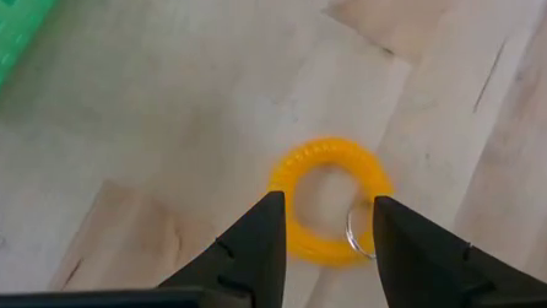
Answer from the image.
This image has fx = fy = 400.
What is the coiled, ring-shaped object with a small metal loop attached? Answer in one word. Keychain
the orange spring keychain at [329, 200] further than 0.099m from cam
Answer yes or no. Yes
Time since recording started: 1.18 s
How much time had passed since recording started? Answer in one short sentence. 1.18 seconds had passed since recording started.
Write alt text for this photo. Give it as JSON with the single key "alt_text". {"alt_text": "Black gripper fingers near an orange coiled ring with a small metal loop on a pale wooden surface, with part of a green object in the corner."}
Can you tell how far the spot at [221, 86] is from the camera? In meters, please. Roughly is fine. About 0.16m
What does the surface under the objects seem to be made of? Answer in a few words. Wood or wood-look boards
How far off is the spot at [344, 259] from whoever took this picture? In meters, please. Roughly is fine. About 0.17m
